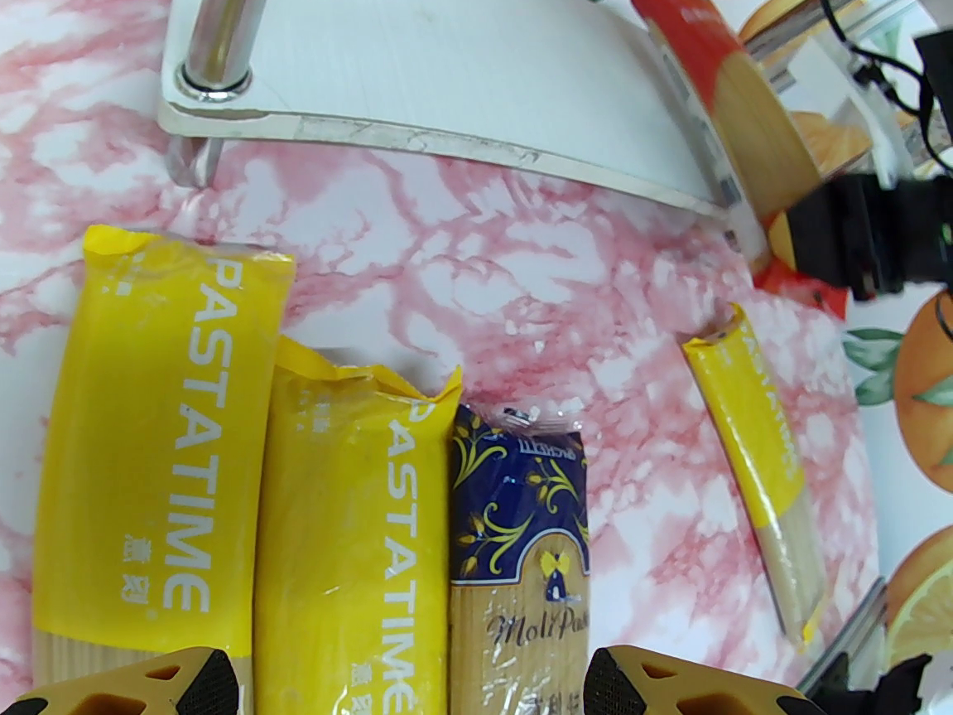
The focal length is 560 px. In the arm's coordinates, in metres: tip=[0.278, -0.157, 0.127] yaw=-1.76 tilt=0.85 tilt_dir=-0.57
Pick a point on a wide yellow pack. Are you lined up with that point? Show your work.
Wide yellow pack: pixel (351, 592)
Spot straight below the gripper: (262, 615)
Offset right in the image ≈ 0.030 m
Offset up in the image ≈ 0.010 m
Image right, in the arm's axes = (cos(yaw), sin(yaw)) = (cos(-1.76), sin(-1.76)) = (-0.188, -0.982)
Image up, in the arm's axes = (-sin(yaw), cos(yaw)) = (0.982, -0.188)
Move = offset right * image right + offset up * image up = 0.030 * (-0.188, -0.982) + 0.010 * (0.982, -0.188) = (0.004, -0.031) m
Target = tip + move = (0.278, -0.157) + (0.004, -0.031) = (0.282, -0.188) m
Length of the move = sqrt(0.004^2 + (-0.031)^2) = 0.031 m
Lined up (within 0.02 m)? 0.031 >= 0.02, so no
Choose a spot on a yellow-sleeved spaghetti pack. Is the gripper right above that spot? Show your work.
Yellow-sleeved spaghetti pack: pixel (726, 360)
Spot straight below the gripper: (262, 615)
Offset right in the image ≈ 0.301 m
Offset up in the image ≈ 0.143 m
Image right, in the arm's axes = (cos(yaw), sin(yaw)) = (cos(-1.76), sin(-1.76)) = (-0.188, -0.982)
Image up, in the arm's axes = (-sin(yaw), cos(yaw)) = (0.982, -0.188)
Move = offset right * image right + offset up * image up = 0.301 * (-0.188, -0.982) + 0.143 * (0.982, -0.188) = (0.084, -0.322) m
Target = tip + move = (0.278, -0.157) + (0.084, -0.322) = (0.362, -0.479) m
Length of the move = sqrt(0.084^2 + (-0.322)^2) = 0.333 m
Lined up (within 0.02 m)? 0.333 >= 0.02, so no
